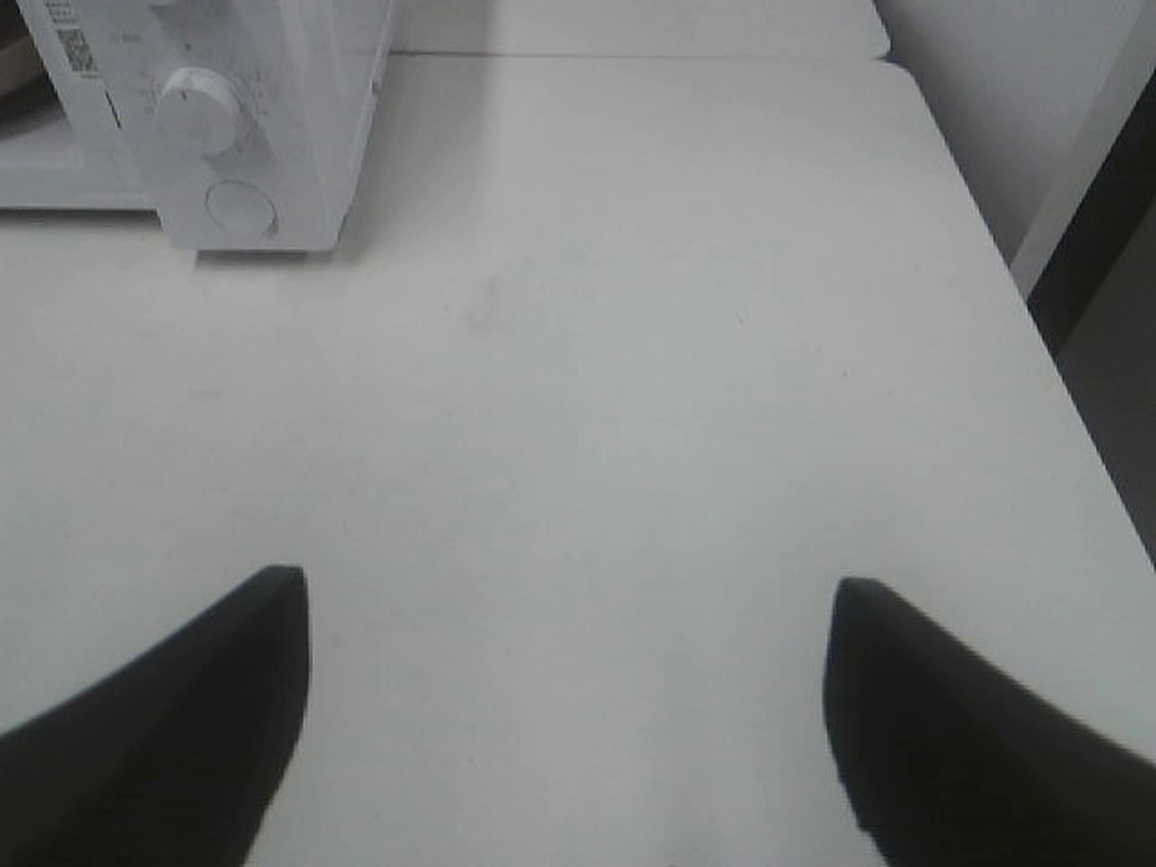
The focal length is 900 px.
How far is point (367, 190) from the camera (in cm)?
57.2
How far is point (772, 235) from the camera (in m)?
0.552
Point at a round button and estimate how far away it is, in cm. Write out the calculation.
Location: (199, 107)
Edges: (200, 67), (200, 154)
Size in the image = 154 - 67 = 87 px
True size ≈ 4.0 cm
Distance from the camera = focal length * true size / size in the image = 900 * 4.0 / 87 = 41.4 cm
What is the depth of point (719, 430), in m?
0.453
